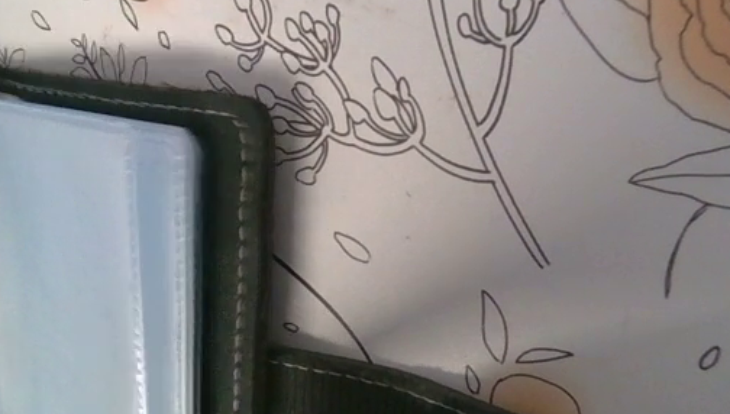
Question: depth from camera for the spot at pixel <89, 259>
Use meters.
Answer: It's about 0.100 m away.

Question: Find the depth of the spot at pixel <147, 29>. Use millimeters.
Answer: Roughly 106 mm.

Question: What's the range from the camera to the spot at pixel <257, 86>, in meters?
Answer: Estimated at 0.098 m.

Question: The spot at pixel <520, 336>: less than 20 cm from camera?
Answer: Yep.

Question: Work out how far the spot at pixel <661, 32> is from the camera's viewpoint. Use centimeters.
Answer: 7.1 cm, roughly.

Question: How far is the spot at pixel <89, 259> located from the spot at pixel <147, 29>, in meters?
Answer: Straight line: 0.040 m.

